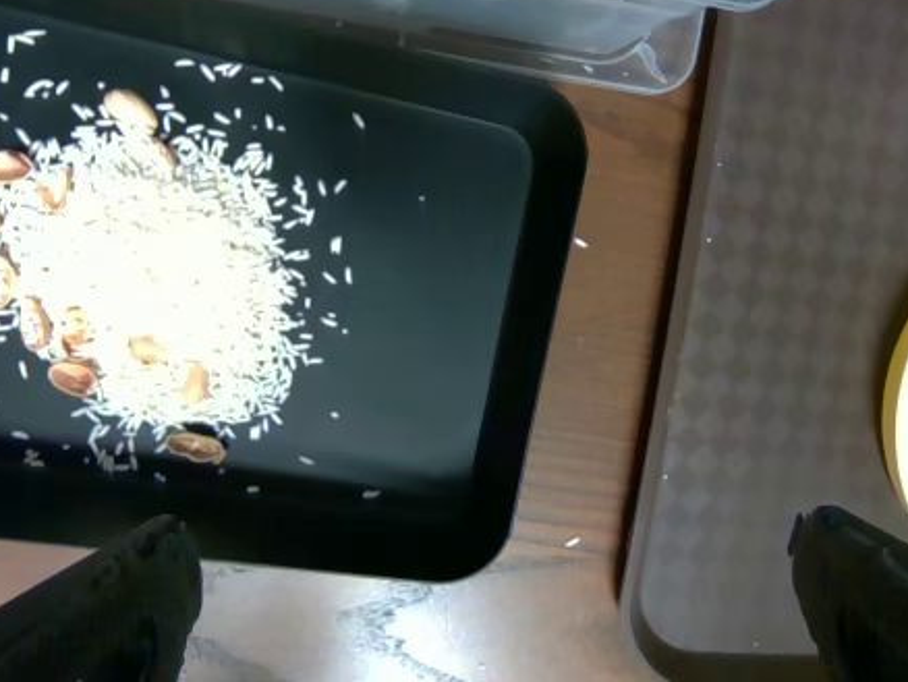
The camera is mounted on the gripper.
Does the black tray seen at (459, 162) sit on the left-hand side of the gripper in this picture?
Options: No | Yes
Yes
Along the approach direction, how far must the gripper still advance to reach the black tray?
Options: 10.3 centimeters | 39.1 centimeters | 5.3 centimeters | 20.1 centimeters
20.1 centimeters
In the tool frame, what's the up-or-down component of the offset to the black tray from the tool axis?
0.6 centimeters up.
